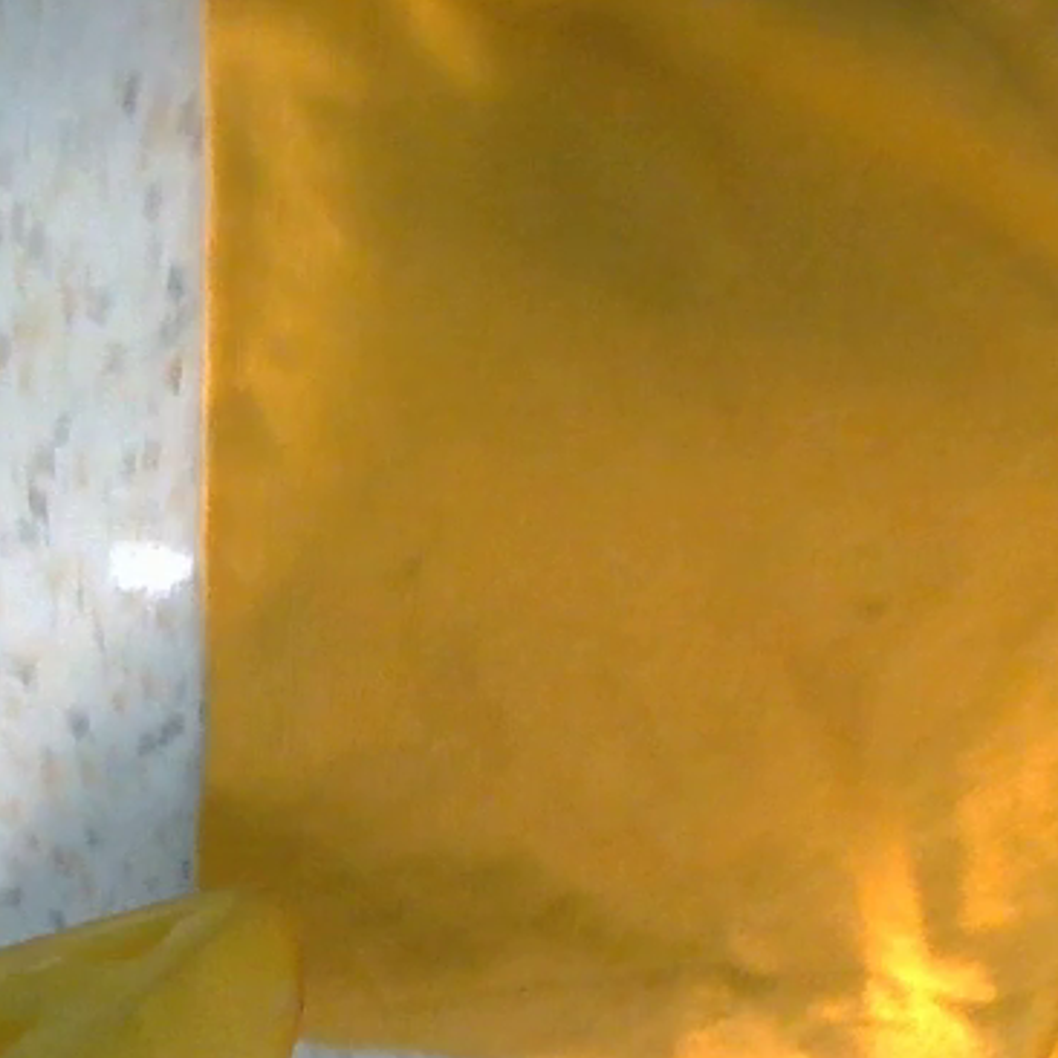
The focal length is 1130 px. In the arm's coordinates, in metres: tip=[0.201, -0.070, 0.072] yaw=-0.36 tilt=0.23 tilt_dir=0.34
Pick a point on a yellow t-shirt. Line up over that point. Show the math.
Yellow t-shirt: pixel (917, 380)
Where the gripper would land: (639, 659)
Offset right in the image: about 0.036 m
Offset up in the image: about 0.036 m
Image right, in the arm's axes = (cos(yaw), sin(yaw)) = (cos(-0.36), sin(-0.36)) = (0.936, -0.352)
Image up, in the arm's axes = (-sin(yaw), cos(yaw)) = (0.352, 0.936)
Move = offset right * image right + offset up * image up = 0.036 * (0.936, -0.352) + 0.036 * (0.352, 0.936) = (0.046, 0.021) m
New position = tip + move = (0.201, -0.070) + (0.046, 0.021) = (0.247, -0.049) m
Length of the move = sqrt(0.046^2 + 0.021^2) = 0.051 m
Lined up before moving (within 0.02 m)? 0.051 >= 0.02, so no
